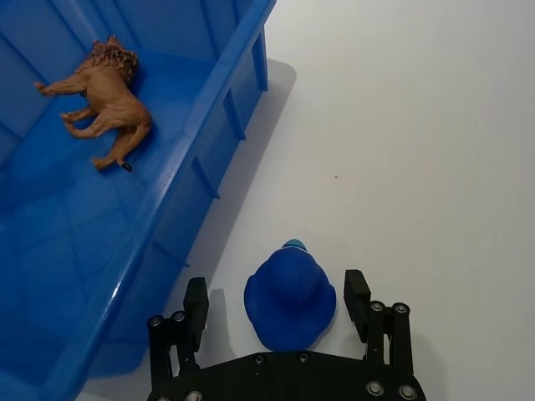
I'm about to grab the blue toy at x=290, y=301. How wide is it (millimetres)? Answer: 45 millimetres
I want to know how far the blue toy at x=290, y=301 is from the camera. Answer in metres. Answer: 0.15 metres
